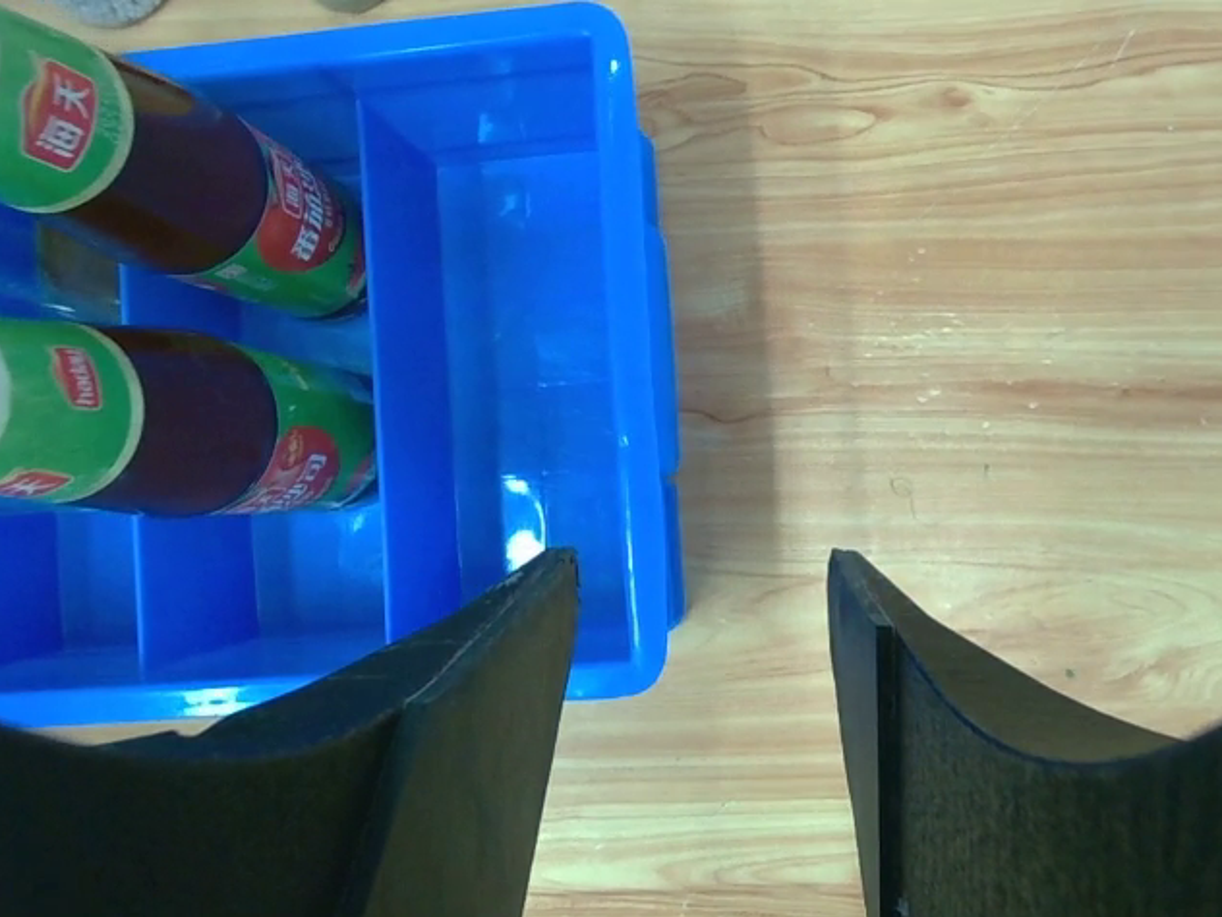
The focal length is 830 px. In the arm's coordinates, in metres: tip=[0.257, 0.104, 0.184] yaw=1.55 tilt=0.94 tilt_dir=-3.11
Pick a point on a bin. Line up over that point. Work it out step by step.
Bin: at (524, 368)
Where the gripper would land: (750, 542)
Gap right in the picture ≈ -0.085 m
Gap up in the picture ≈ 0.066 m
Picture right, in the arm's axes = (cos(yaw), sin(yaw)) = (cos(1.55), sin(1.55)) = (0.021, 1.000)
Picture up, in the arm's axes = (-sin(yaw), cos(yaw)) = (-1.000, 0.021)
Move = gap right × picture right + gap up × picture up = -0.085 × (0.021, 1.000) + 0.066 × (-1.000, 0.021) = (-0.068, -0.084) m
Target = tip + move = (0.257, 0.104) + (-0.068, -0.084) = (0.189, 0.020) m
Length of the move = √((-0.068)² + (-0.084)²) = 0.108 m
Lined up to begin with (within 0.02 m)? 0.108 ≥ 0.02, so no
